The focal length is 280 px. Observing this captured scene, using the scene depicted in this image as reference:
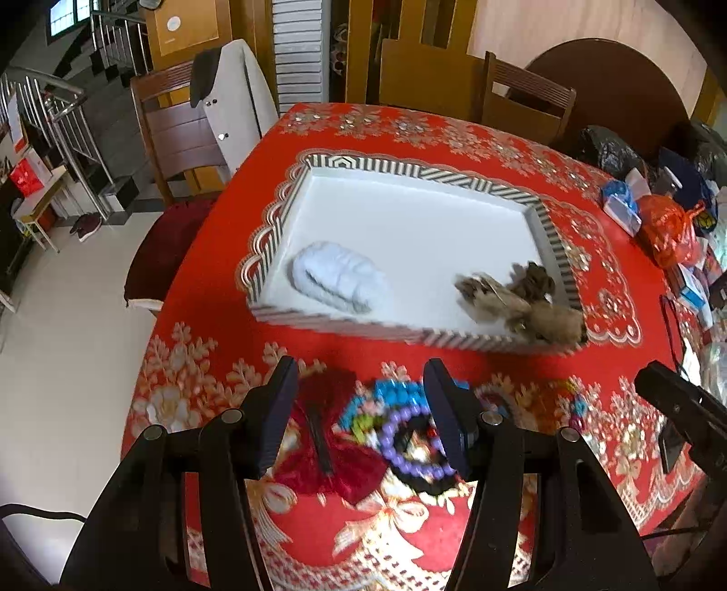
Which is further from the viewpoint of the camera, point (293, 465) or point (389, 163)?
point (389, 163)

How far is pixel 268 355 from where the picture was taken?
0.748 feet

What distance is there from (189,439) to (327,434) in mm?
131

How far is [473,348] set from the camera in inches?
9.28

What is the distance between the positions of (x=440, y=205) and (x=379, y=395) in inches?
9.84

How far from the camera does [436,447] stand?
7.16 inches

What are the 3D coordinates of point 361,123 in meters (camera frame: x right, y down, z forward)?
(0.002, -0.329, 0.459)

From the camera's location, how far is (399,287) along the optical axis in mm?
268

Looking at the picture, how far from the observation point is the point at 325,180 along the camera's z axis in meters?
0.347

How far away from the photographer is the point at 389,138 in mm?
430

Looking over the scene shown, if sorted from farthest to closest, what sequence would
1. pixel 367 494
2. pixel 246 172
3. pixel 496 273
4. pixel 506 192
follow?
pixel 246 172, pixel 506 192, pixel 496 273, pixel 367 494

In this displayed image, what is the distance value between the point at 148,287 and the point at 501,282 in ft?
2.614

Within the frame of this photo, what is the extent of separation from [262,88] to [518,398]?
36.17 inches

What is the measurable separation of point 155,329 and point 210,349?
75 mm

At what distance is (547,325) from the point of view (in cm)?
21.6

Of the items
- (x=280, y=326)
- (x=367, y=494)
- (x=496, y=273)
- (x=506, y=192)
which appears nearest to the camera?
(x=367, y=494)

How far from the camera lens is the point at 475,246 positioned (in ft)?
0.993

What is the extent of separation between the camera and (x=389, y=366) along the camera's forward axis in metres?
0.230

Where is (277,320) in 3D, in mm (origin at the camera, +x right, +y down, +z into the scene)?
(-71, 20, 234)

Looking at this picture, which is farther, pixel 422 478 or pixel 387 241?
pixel 387 241

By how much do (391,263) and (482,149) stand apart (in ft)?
1.181

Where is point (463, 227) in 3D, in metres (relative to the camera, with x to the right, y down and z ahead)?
(0.126, -0.084, 0.317)

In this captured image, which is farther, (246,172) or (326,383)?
(246,172)
